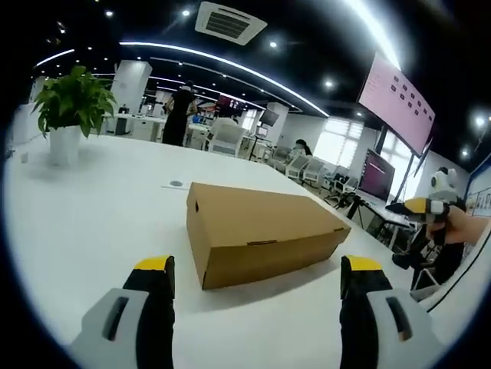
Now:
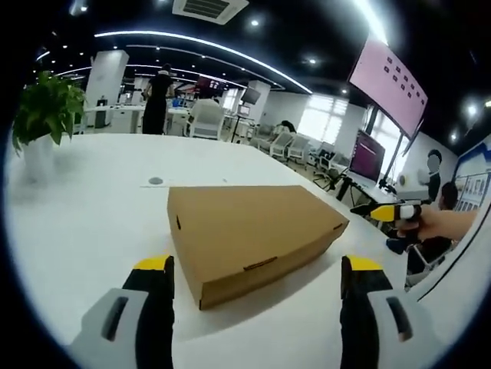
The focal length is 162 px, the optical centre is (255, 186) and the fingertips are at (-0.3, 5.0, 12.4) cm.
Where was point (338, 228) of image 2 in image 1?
[339, 231]
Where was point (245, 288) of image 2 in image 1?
[248, 272]
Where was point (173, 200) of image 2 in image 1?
[194, 191]
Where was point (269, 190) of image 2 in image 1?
[276, 195]
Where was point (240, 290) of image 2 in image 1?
[243, 275]
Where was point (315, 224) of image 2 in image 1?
[315, 225]
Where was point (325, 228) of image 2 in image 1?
[326, 229]
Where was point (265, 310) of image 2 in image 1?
[267, 299]
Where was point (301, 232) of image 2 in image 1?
[301, 228]
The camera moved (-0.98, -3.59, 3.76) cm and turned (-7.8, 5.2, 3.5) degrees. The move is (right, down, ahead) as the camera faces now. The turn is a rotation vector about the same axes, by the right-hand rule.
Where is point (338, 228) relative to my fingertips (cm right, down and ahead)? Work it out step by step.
Match in image 1: (339, 231)
Lens distortion: large, but it has little effect on this depth
Corrected for the turn = (339, 231) rotated by (7.8, -5.2, -3.5) degrees = (321, 202)
Parallax in y = 202 - 228 = -26 px
Pixels from centre = 202 - 186 = 16 px
Depth = (focal length · move down - pixels from centre · move ahead) / parallax = (162 · (-3.59) - 16 · 3.76) / (-26) = (-581.58 - 60.16) / (-26) = -641.74 / (-26) = 24.7 cm
Right of the camera ≈ 14.4 cm
Down from the camera ≈ 7.2 cm
Offset = (right, down, depth) - fingertips = (14.4, 7.2, 24.7) - (-0.3, 5.0, 12.4) = (14.7, 2.2, 12.3) cm
Would closing now pinch that exact spot? no
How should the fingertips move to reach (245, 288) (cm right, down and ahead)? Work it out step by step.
Match in image 1: (248, 272)
Lens distortion: too large to triangulate
Depth by eye ≈ 17.2 cm
Right of the camera ≈ -1.3 cm
Down from the camera ≈ 12.5 cm
Offset = (right, down, depth) - fingertips = (-1.3, 12.5, 17.2) - (-0.3, 5.0, 12.4) = (-1.0, 7.5, 4.8) cm
Would closing now pinch that exact spot? no
